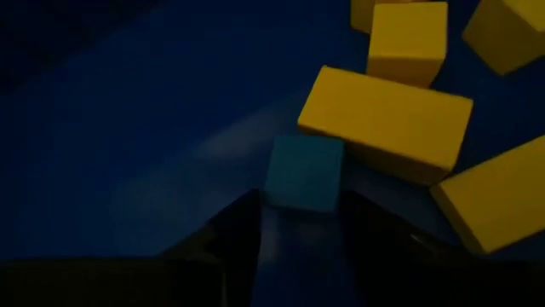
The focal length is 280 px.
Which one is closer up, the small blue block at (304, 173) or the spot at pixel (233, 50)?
The small blue block at (304, 173) is nearer.
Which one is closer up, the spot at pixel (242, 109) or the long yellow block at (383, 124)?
The long yellow block at (383, 124) is nearer.
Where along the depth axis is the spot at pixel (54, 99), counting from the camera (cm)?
Estimated at 17.7 centimetres.
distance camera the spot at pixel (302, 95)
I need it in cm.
That's 14.4 centimetres.
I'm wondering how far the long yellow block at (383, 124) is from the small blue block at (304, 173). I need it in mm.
Somewhere around 33 millimetres.
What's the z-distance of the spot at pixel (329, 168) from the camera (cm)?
I'd say 10.3 centimetres.
